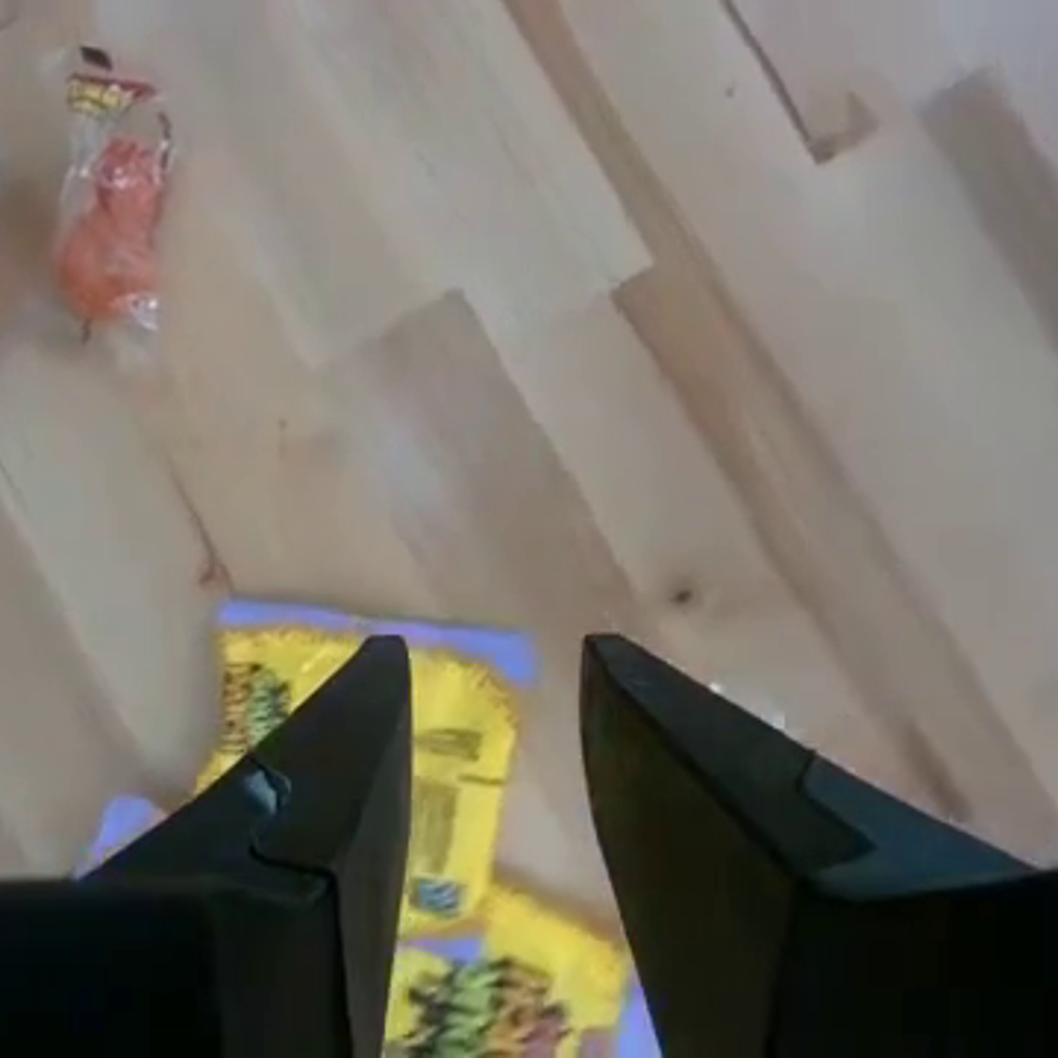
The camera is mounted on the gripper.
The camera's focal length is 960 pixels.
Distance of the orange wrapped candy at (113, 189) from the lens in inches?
9.4 inches
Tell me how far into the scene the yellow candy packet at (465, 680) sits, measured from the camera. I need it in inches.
9.3 inches
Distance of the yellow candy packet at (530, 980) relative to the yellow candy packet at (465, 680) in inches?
3.0 inches
